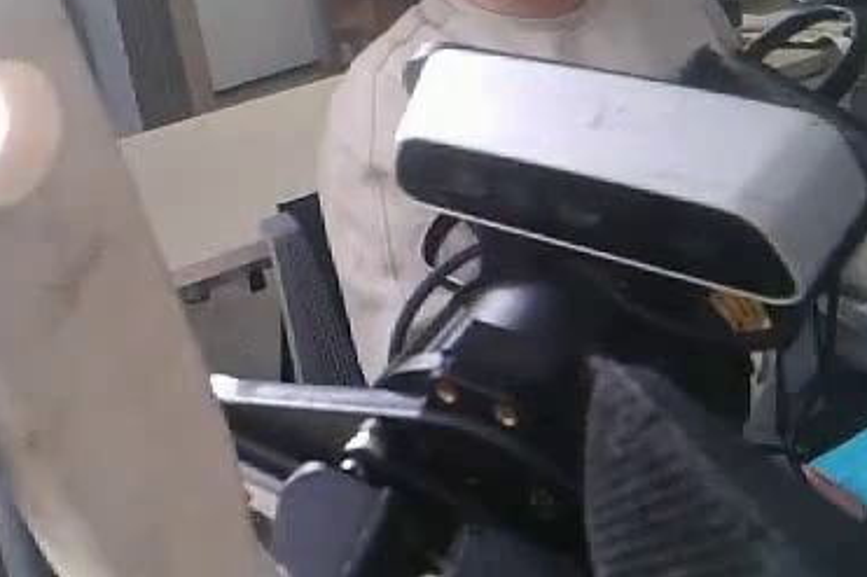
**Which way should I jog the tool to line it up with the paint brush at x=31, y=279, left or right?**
Left

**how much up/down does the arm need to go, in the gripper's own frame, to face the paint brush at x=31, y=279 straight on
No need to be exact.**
2 cm up

